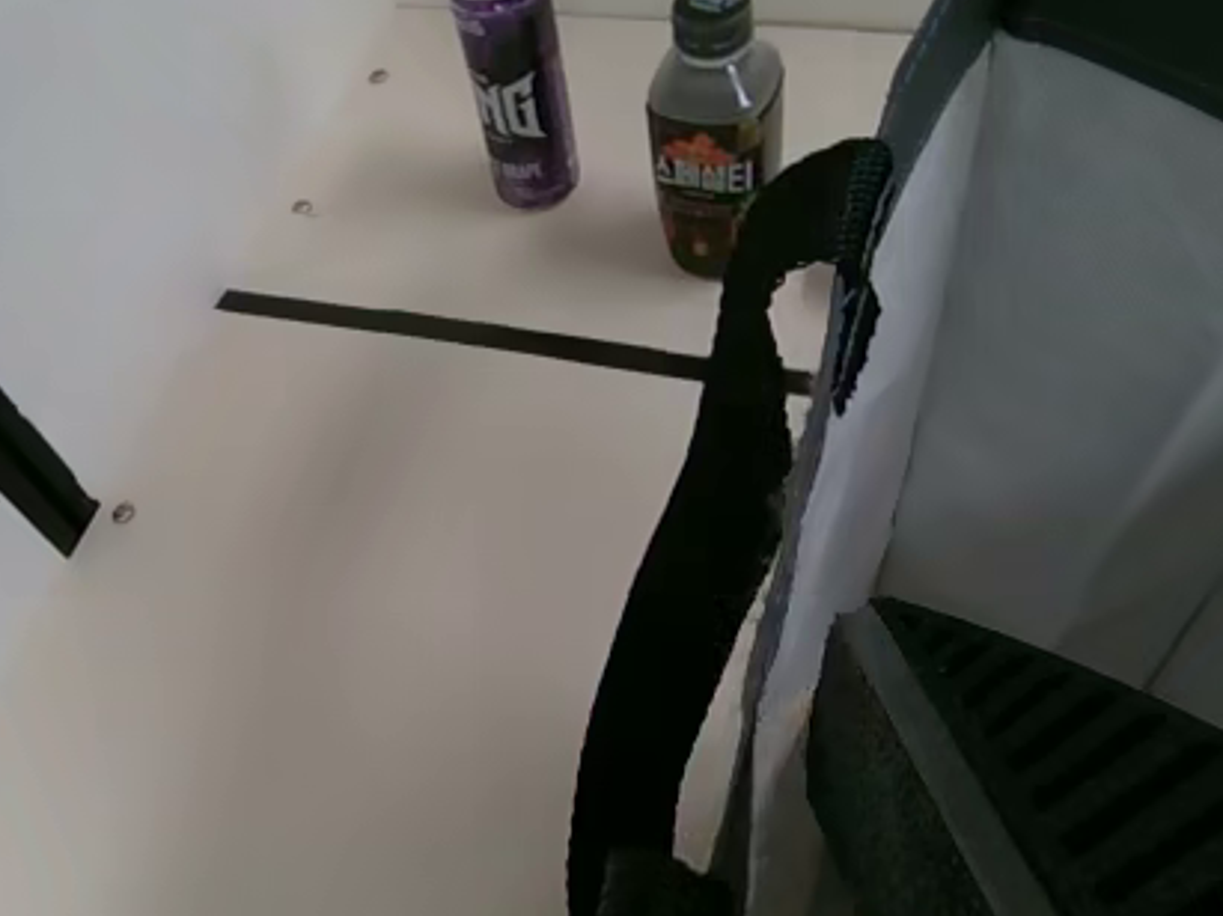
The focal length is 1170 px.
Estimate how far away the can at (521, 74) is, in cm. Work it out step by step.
Real size ≈ 5.2 cm
Endpoints: (472, 83), (561, 68)
Size in the image = √((561 - 472)² + (83 - 68)²) = 90 px
Distance = focal length · real size / size in the image = 1170 · 5.2 / 90 = 67.6 cm
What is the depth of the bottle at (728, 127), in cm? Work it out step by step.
Real size ≈ 6.6 cm
Endpoints: (650, 127), (778, 127)
Size in the image = 778 - 650 = 128 px
Distance = focal length · real size / size in the image = 1170 · 6.6 / 128 = 60.3 cm
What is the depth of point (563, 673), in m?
0.572
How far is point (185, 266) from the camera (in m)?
0.725
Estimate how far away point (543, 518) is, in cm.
62.1
